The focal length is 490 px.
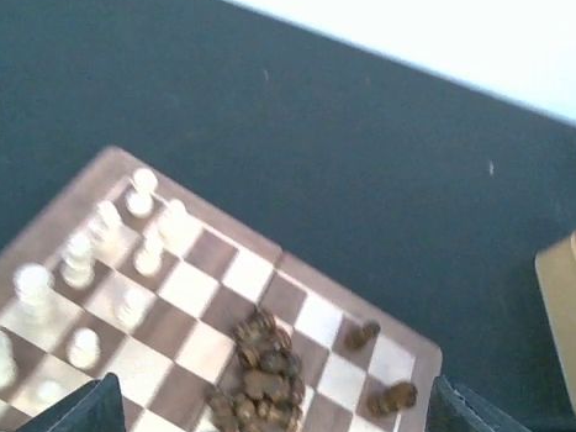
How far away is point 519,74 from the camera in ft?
2.285

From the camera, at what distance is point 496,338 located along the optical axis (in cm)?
42.6

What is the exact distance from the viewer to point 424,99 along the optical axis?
23.36 inches

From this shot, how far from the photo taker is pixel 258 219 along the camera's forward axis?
1.273ft

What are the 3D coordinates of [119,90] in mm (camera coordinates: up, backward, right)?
(103, -402, -140)

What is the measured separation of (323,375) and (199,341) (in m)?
0.084

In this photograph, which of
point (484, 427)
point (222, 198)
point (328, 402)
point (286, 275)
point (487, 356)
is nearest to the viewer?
point (484, 427)

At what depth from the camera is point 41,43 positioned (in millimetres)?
396

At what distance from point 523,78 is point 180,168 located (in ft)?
1.798

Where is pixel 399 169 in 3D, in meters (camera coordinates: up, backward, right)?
(0.046, -0.499, 0.113)

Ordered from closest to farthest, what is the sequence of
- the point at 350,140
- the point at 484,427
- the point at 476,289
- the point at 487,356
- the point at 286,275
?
the point at 484,427, the point at 286,275, the point at 487,356, the point at 476,289, the point at 350,140

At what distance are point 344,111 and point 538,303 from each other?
0.272m

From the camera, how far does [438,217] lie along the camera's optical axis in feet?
1.582

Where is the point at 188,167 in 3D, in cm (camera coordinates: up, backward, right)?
(3.9, -38.8, -8.0)

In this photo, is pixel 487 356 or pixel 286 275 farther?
pixel 487 356

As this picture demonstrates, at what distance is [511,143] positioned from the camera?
622 millimetres

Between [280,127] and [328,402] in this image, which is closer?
[328,402]

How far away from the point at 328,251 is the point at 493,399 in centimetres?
18.0

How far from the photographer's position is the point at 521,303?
0.465m

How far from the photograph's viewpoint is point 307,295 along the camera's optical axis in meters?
0.338

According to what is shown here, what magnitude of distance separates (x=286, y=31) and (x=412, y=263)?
297 mm

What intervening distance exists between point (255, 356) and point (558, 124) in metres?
0.628
